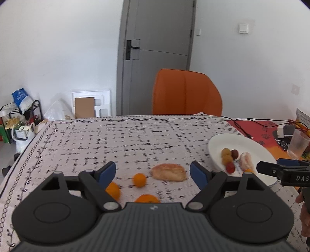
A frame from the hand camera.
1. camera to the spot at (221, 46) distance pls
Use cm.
107.1cm
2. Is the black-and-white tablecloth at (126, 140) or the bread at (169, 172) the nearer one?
the bread
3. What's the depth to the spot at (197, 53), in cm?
147.1cm
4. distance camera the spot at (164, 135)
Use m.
0.405m
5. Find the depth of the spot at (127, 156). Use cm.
30.7cm
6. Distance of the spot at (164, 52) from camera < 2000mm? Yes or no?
yes
